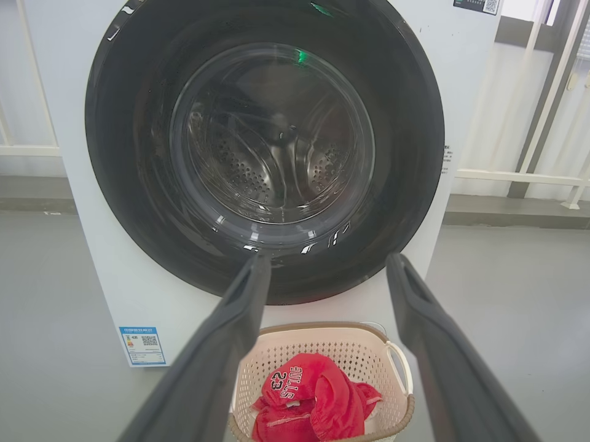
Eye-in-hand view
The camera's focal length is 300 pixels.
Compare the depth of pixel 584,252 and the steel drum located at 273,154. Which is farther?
Pixel 584,252

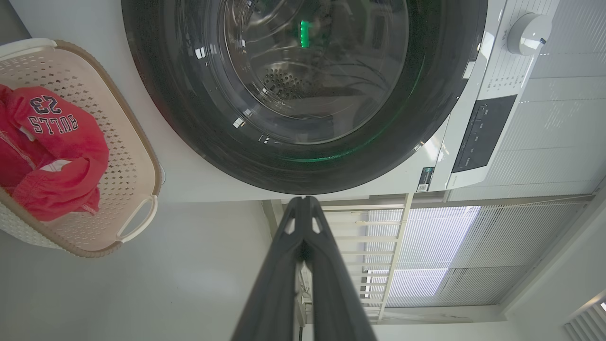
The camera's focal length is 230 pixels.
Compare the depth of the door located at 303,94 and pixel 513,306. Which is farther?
Pixel 513,306

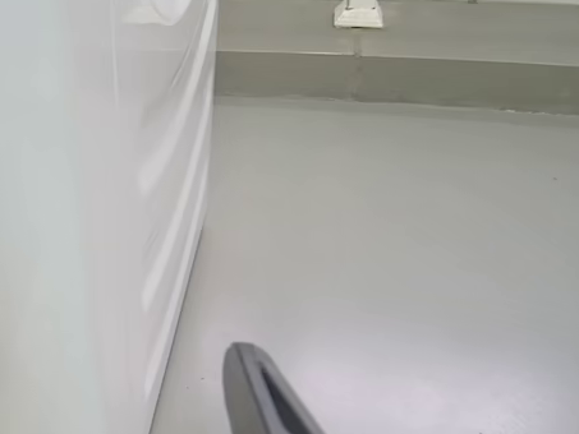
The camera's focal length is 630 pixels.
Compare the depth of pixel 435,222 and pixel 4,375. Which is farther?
Pixel 435,222

